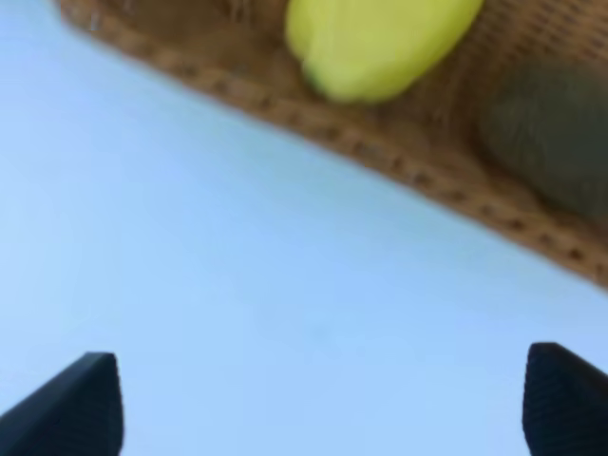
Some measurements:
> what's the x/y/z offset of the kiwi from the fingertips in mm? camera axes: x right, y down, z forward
(100, -76, 132)
